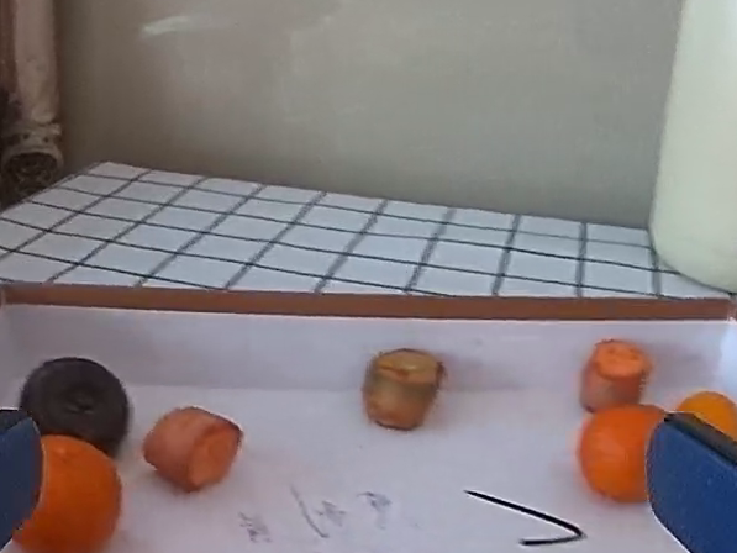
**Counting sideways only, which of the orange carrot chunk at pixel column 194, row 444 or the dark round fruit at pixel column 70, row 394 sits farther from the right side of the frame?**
the dark round fruit

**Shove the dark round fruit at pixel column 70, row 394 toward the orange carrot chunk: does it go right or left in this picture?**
right

